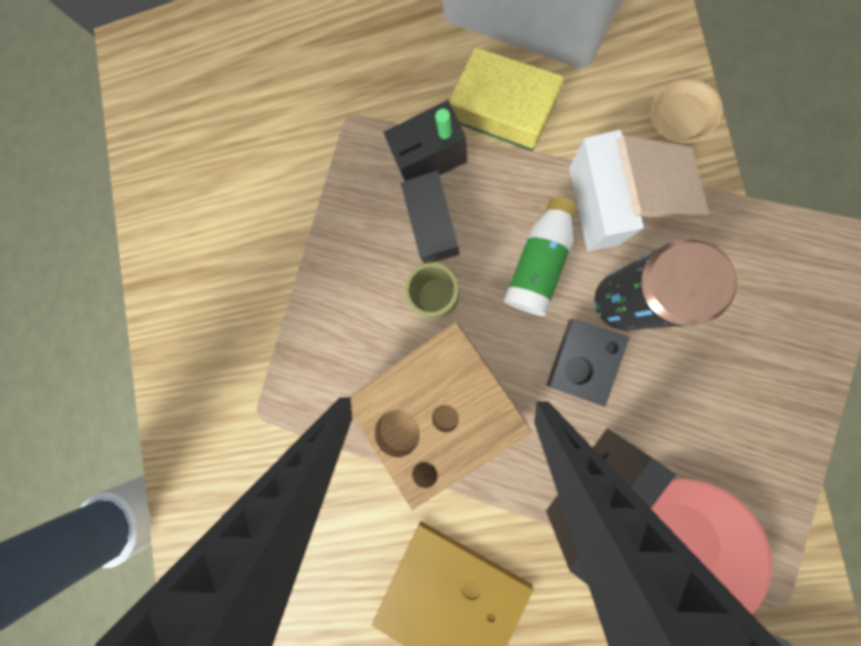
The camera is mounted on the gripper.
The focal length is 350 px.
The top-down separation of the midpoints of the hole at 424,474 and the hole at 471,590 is 14.6 centimetres.
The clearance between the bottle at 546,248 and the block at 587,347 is 2.8 centimetres.
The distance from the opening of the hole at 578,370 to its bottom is 1.6 centimetres.
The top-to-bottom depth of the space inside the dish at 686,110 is 0.9 centimetres.
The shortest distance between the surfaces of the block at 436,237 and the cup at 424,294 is 1.4 centimetres.
